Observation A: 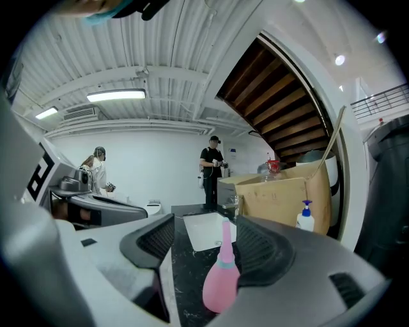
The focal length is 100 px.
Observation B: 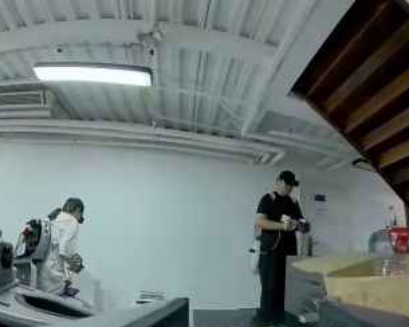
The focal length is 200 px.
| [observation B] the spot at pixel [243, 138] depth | 2.70 meters. |
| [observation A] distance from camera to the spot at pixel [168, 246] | 0.07 meters. |
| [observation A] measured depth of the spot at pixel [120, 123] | 1.75 meters. |
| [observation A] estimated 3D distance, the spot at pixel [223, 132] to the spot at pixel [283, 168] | 2.10 meters. |
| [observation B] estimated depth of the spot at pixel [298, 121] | 2.35 meters. |
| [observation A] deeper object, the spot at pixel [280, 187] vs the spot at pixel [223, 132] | The spot at pixel [223, 132]. |
